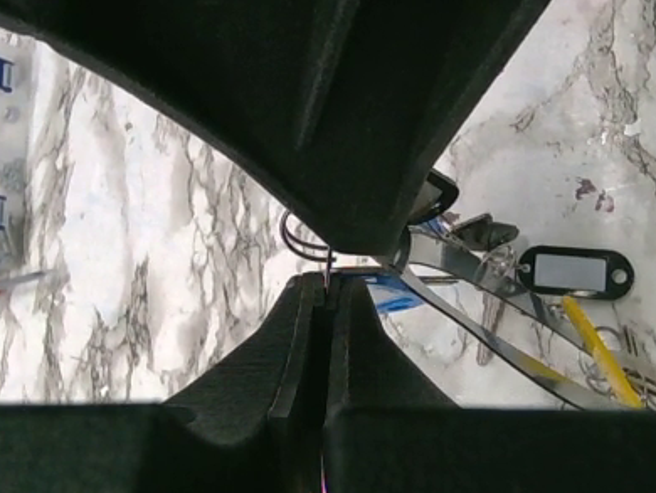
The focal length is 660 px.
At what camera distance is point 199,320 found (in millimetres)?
412

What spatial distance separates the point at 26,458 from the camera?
0.108ft

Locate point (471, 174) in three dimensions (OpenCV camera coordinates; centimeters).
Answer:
(7.2, -3.6, 32.6)

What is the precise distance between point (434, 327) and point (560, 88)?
0.428ft

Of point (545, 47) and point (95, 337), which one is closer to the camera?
point (545, 47)

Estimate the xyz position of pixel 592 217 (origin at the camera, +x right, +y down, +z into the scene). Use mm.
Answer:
(119, -13, 290)

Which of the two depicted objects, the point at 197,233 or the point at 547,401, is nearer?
the point at 547,401

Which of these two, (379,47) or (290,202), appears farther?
(290,202)

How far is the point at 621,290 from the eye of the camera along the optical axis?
27.4cm

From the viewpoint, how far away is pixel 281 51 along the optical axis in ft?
0.32

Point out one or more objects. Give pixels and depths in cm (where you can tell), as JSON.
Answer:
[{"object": "thin silver-grey metal wire keyring", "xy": [293, 239]}, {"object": "keys", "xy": [574, 273], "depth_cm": 28.3}]

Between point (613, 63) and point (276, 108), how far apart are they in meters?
0.24

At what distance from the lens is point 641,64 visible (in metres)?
0.29

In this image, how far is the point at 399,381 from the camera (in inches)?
3.42

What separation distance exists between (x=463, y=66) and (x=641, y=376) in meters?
0.22

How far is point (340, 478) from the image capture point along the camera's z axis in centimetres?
3.2

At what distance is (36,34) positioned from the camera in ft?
0.26

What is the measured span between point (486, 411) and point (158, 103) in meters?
0.08
